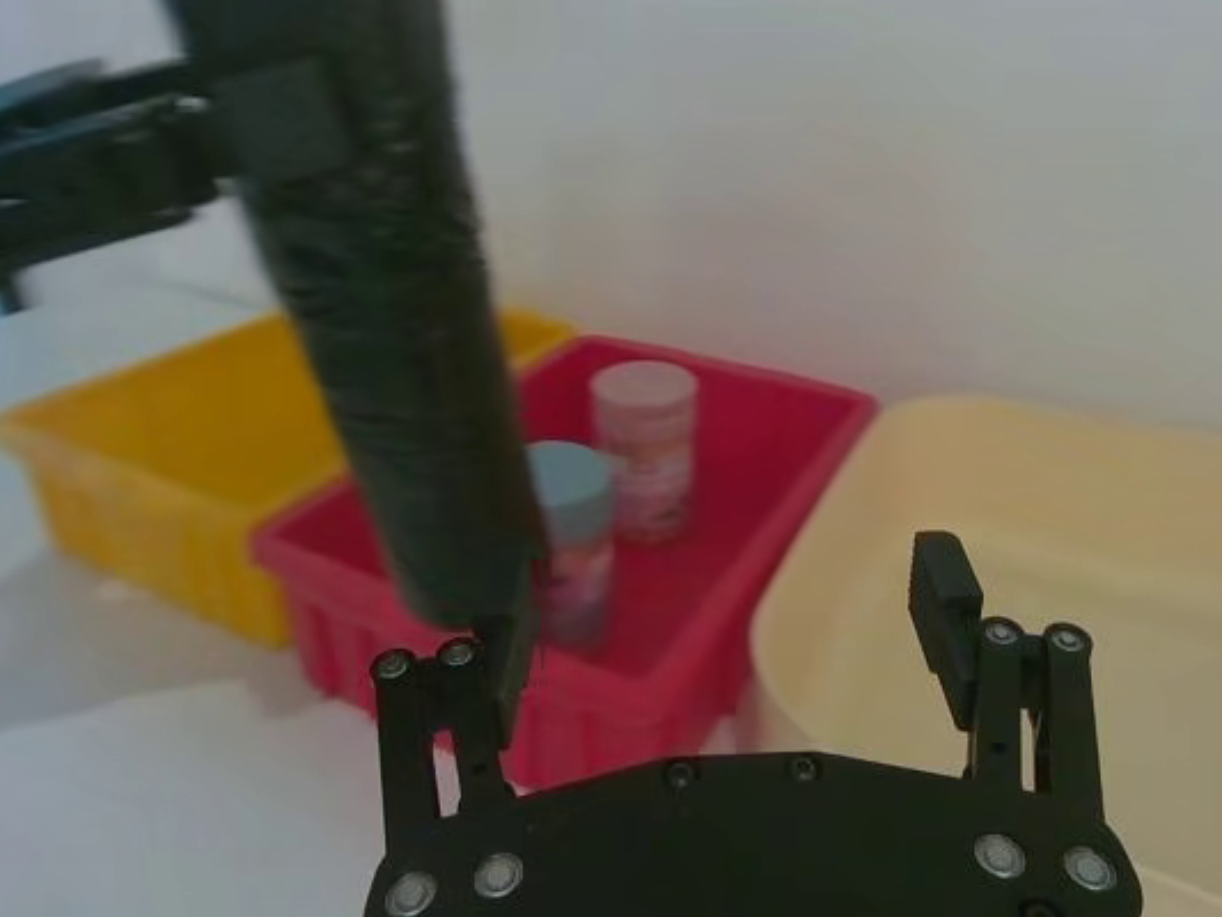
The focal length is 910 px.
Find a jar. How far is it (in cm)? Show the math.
Position in the image: (645, 400)
Edge pixels: (645, 361), (645, 542)
Apparent size = 542 - 361 = 181 px
True size ≈ 8.7 cm
Distance = focal length · true size / apparent size = 910 · 8.7 / 181 = 43.7 cm
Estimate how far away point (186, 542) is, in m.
0.363
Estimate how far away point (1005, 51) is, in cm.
40.4
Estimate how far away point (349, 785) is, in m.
0.310
